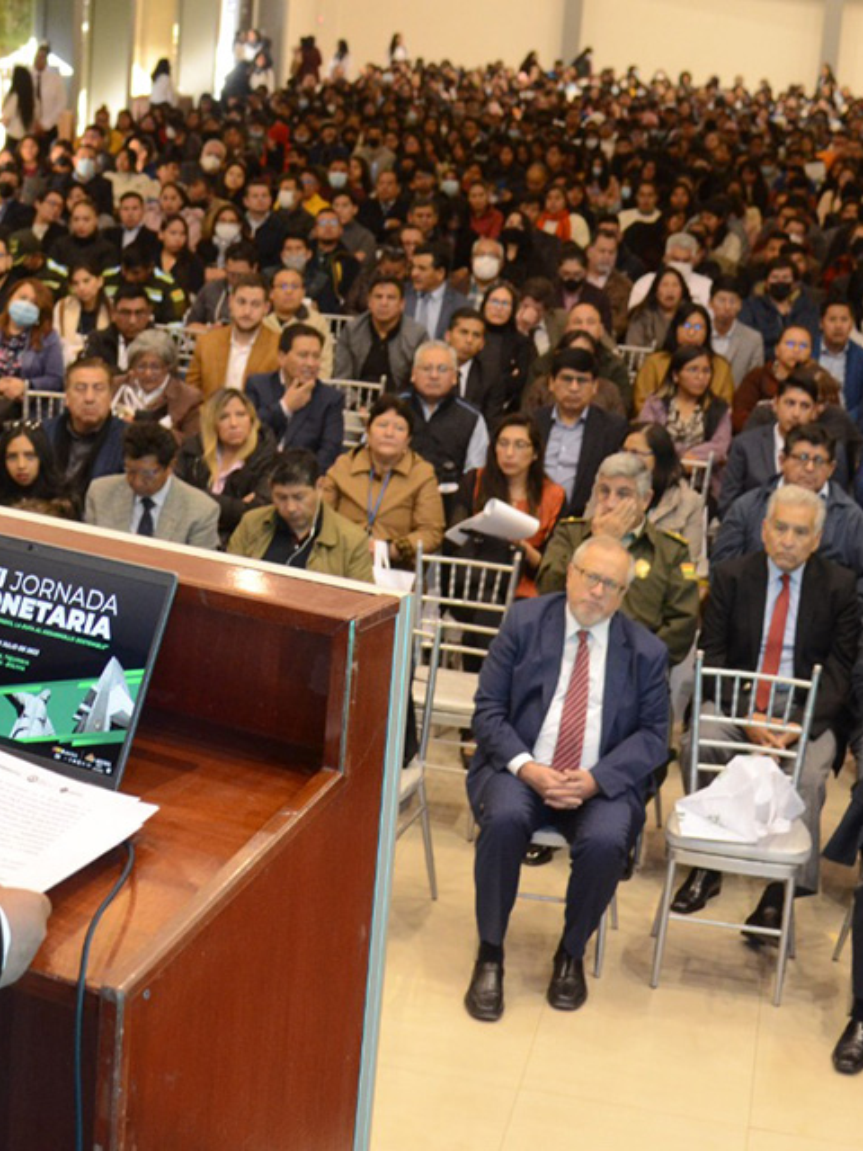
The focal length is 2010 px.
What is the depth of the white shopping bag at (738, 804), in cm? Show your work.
Endpoints: (674, 806), (803, 806)
Real span ≈ 32.4 cm
Span in pixels = 803 - 674 = 129 px
Distance from the camera = focal length * real span / span in pixels = 2010 * 32.4 / 129 = 504.8 cm
